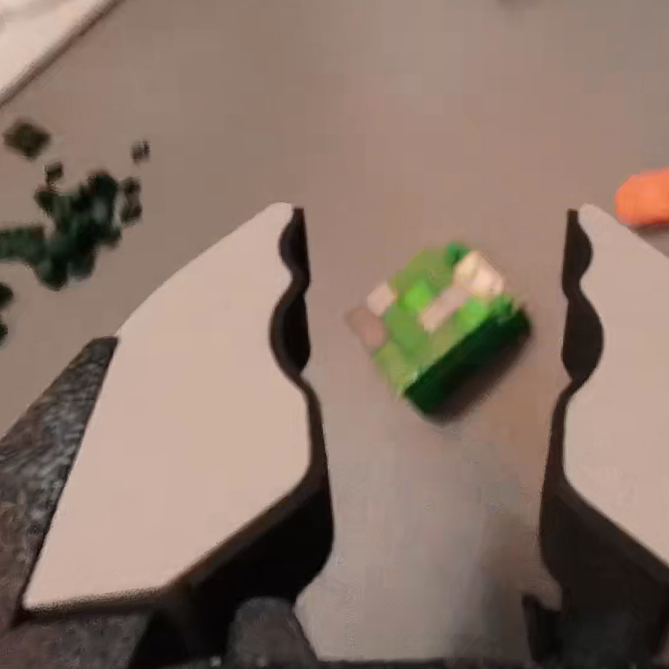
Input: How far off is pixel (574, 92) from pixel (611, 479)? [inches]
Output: 6.9 in
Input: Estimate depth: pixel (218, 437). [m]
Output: 0.082 m
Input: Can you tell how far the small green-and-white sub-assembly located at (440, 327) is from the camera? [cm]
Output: 17.4 cm
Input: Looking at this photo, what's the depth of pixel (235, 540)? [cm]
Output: 7.1 cm
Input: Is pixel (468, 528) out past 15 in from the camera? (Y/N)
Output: N
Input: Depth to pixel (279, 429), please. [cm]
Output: 8.2 cm
